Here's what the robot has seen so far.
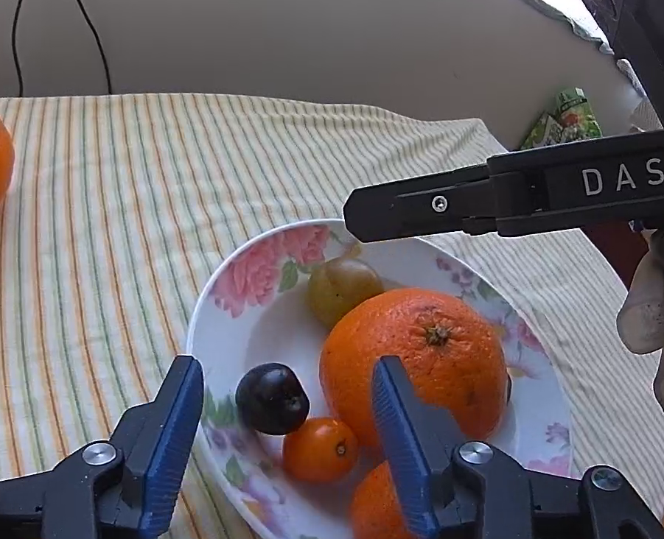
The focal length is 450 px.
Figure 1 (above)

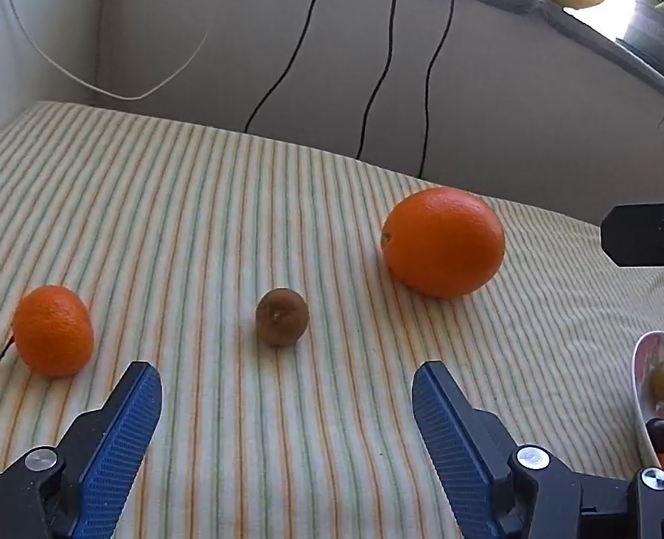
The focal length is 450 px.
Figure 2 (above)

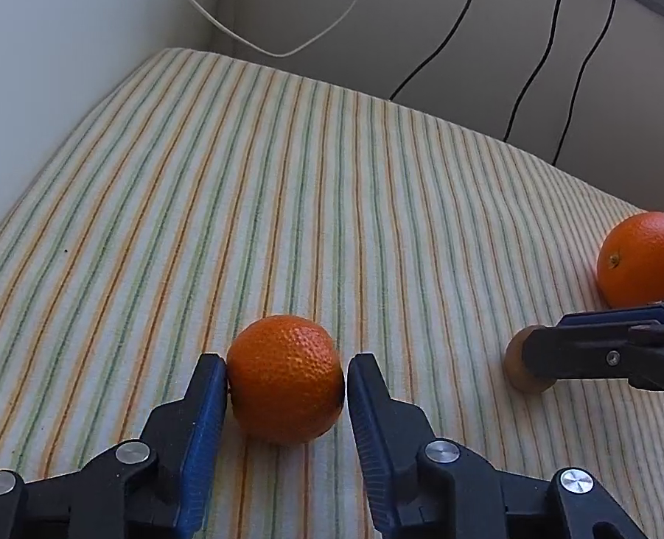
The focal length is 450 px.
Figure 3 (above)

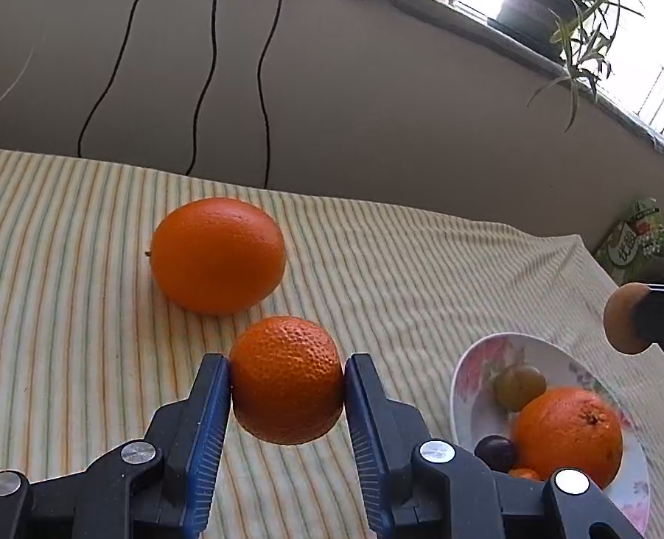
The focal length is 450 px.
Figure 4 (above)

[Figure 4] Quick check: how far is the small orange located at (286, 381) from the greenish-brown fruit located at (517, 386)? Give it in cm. 20.4 centimetres
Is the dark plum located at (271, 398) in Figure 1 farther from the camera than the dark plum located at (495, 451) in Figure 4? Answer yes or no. No
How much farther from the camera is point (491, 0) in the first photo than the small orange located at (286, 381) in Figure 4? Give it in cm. 43.8 centimetres
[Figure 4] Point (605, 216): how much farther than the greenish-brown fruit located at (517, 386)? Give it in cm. 55.2 centimetres
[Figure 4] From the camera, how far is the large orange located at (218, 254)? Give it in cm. 21.9 centimetres
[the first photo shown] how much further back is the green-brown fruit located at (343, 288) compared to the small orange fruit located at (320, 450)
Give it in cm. 5.4 centimetres
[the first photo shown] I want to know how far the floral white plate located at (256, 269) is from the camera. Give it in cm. 18.9 centimetres
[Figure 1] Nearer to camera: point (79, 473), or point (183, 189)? Point (79, 473)
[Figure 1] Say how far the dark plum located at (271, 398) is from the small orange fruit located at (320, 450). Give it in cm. 2.4 centimetres
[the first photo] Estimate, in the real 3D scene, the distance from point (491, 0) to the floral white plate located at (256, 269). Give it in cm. 58.6 centimetres
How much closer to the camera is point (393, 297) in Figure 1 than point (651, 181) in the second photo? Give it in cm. 42.9 centimetres
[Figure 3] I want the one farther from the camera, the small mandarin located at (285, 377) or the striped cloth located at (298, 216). The striped cloth
